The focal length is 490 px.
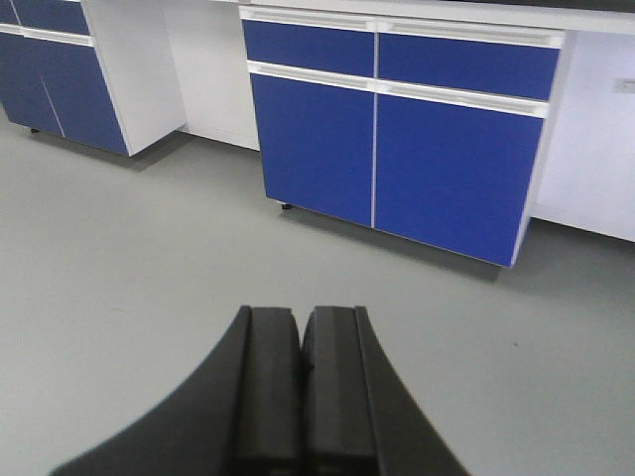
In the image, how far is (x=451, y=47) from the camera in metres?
1.024

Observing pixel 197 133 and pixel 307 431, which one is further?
pixel 197 133

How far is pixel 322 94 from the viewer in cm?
125.0

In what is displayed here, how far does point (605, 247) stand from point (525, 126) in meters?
0.645

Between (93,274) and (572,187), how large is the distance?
4.590ft

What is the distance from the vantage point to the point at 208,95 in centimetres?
195.1

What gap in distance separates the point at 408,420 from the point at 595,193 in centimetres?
146.5

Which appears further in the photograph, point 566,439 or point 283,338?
point 566,439

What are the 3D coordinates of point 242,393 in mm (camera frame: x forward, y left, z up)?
(87, 11, -31)

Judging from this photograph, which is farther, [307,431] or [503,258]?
[503,258]

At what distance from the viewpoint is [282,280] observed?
141.6cm

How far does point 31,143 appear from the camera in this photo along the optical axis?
2.265m

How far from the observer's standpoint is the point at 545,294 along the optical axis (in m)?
1.314

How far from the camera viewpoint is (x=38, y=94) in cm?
197.9

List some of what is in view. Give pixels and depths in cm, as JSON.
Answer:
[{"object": "blue doors", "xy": [396, 149], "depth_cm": 123.0}]

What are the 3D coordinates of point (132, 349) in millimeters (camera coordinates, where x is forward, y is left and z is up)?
(1246, 439, -337)

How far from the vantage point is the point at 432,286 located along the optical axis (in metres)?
1.364

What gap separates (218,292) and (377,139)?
0.613 metres
